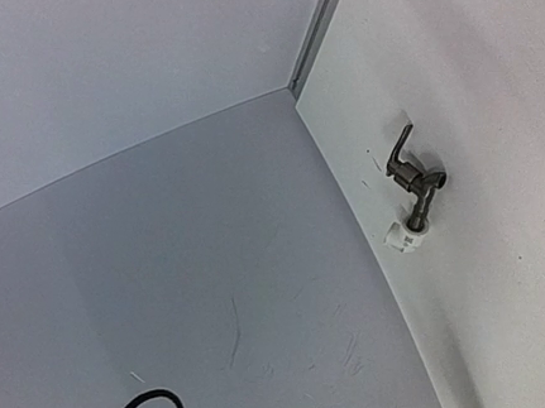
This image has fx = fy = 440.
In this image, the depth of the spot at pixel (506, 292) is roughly 17.4 in.
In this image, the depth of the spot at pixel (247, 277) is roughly 28.3 in.
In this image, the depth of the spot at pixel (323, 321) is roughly 28.3 in.
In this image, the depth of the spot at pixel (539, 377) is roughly 16.4 in.
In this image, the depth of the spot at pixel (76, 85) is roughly 20.1 in.
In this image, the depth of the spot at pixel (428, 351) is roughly 26.6 in.
